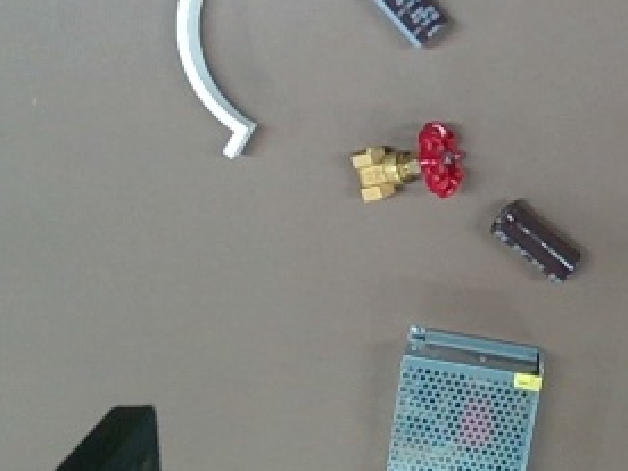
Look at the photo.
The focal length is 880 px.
Does point column 28, row 255 or point column 558, row 230 sit farther from the camera?
Answer: point column 28, row 255
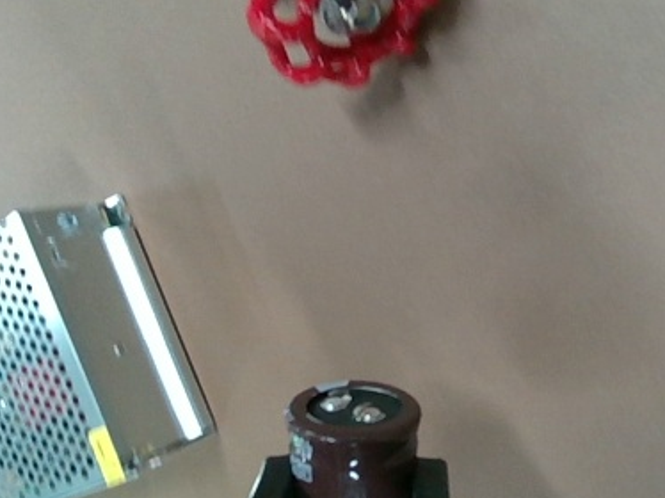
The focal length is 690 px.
Does point column 653, row 260 or point column 102, row 79 sit farther from the camera?
Answer: point column 102, row 79
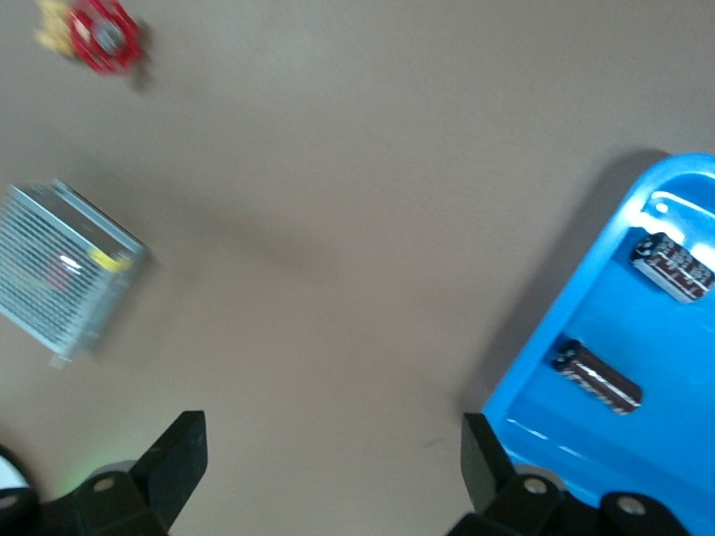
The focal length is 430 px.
Does point column 69, row 482 or point column 398, row 17 sit farther from the camera?
Answer: point column 69, row 482
